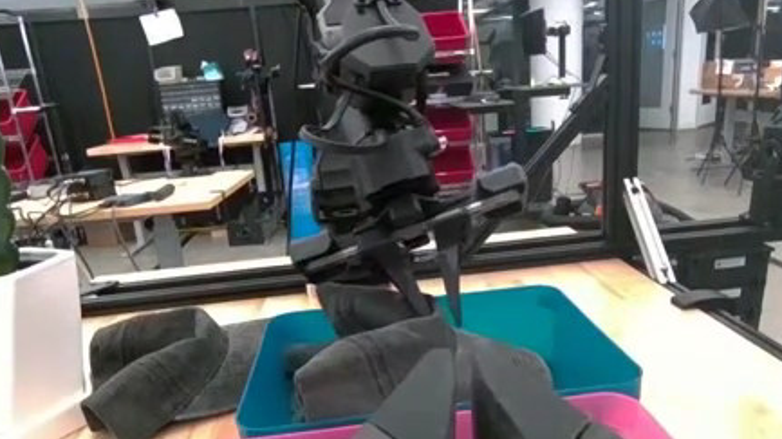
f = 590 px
Is a grey hat in the frame? (Y/N)
Y
